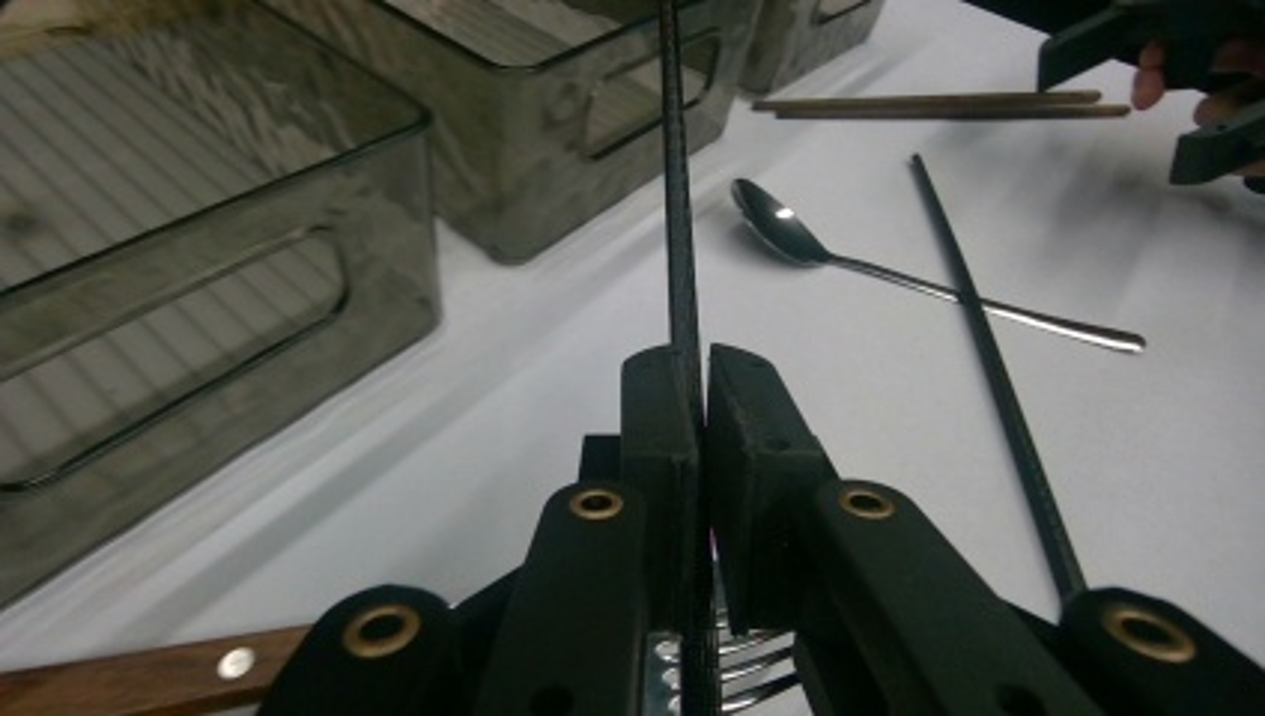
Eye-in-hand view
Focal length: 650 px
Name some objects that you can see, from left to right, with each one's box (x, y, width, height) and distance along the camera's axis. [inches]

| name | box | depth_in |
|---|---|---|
| clear gray plastic bin | [0, 0, 439, 603] | 5.2 |
| clear gray plastic bin | [269, 0, 489, 263] | 8.0 |
| metal spoon | [731, 179, 415, 173] | 10.3 |

